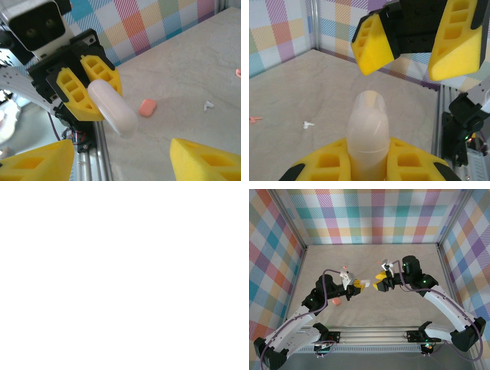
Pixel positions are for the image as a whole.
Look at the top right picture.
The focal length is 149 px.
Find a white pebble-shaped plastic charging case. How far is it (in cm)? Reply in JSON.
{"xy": [367, 128], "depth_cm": 6.3}
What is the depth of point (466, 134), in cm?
42.7
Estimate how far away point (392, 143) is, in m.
0.076
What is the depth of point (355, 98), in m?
0.568
